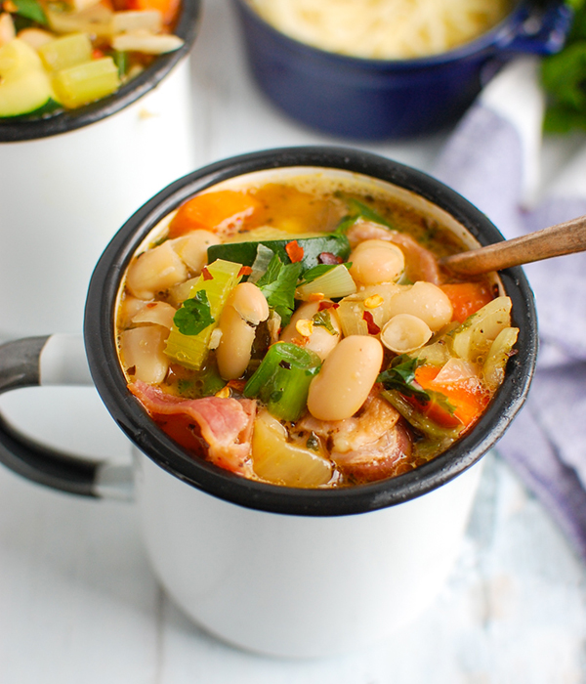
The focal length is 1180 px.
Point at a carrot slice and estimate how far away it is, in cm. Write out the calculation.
Location: (212, 212)
Endpoints: (169, 225), (257, 200)
Span in pixels = sqrt((257 - 169)**2 + (225 - 200)**2) = 91 px
Real span ~ 1.9 cm
Depth = focal length * real span / span in pixels = 1180 * 1.9 / 91 = 24.6 cm
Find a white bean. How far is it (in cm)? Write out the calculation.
Location: (346, 378)
Endpoints: (317, 418), (374, 337)
Span in pixels = sqrt((374 - 317)**2 + (418 - 337)**2) = 99 px
Real span ~ 1.8 cm
Depth = focal length * real span / span in pixels = 1180 * 1.8 / 99 = 21.5 cm
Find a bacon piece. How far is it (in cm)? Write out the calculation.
Location: (210, 422)
Endpoints: (128, 387), (250, 447)
Span in pixels = sqrt((250 - 128)**2 + (447 - 387)**2) = 136 px
Real span ~ 2.4 cm
Depth = focal length * real span / span in pixels = 1180 * 2.4 / 136 = 20.8 cm
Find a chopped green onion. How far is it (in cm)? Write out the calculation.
Location: (284, 379)
Endpoints: (270, 412), (299, 347)
Span in pixels = sqrt((299 - 270)**2 + (412 - 347)**2) = 71 px
Real span ~ 1.3 cm
Depth = focal length * real span / span in pixels = 1180 * 1.3 / 71 = 21.6 cm
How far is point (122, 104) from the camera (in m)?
0.259
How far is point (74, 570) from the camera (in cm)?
28.4
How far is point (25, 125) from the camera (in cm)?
25.2
